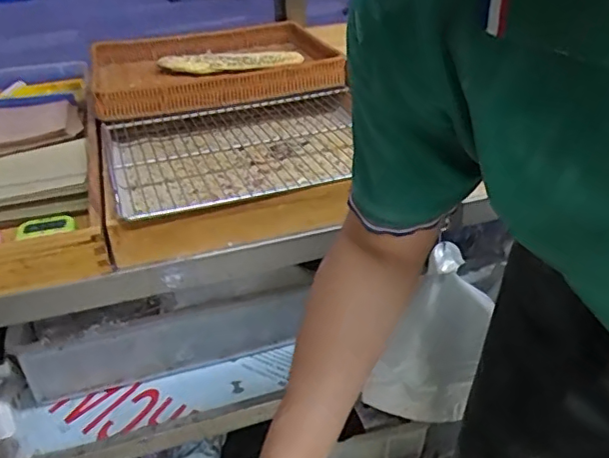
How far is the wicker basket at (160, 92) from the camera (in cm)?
99.0
